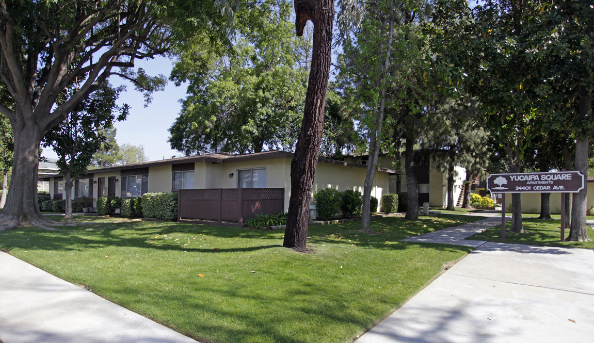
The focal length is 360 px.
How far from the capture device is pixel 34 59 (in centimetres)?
1518

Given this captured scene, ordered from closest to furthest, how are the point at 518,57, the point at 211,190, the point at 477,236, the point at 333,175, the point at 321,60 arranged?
the point at 321,60 < the point at 518,57 < the point at 477,236 < the point at 211,190 < the point at 333,175

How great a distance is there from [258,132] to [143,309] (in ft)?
70.3

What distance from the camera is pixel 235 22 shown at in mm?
14026

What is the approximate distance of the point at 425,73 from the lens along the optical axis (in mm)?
12048

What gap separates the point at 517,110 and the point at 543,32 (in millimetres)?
2196

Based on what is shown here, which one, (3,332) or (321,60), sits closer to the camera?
(3,332)

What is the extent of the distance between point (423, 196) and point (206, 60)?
74.1 feet

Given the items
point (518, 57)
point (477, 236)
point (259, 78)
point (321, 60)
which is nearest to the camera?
point (321, 60)

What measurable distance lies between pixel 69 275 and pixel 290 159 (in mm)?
9791

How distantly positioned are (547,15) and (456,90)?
287 centimetres

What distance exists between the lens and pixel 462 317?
14.3 ft

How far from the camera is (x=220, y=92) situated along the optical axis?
25122mm

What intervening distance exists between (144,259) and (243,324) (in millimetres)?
4256

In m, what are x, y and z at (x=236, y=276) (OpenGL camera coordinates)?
(-0.99, -1.73, -5.88)

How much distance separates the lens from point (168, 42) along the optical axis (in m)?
15.6

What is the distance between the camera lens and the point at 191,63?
64.1 ft

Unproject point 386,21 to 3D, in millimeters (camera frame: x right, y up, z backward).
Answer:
(3355, 5604, -13315)

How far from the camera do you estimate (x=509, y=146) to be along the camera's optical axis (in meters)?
12.4

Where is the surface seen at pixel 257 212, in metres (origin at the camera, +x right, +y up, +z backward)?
(-1.55, -1.60, -13.96)

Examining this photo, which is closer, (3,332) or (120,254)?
(3,332)

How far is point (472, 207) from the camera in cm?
3310

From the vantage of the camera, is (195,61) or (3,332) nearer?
(3,332)
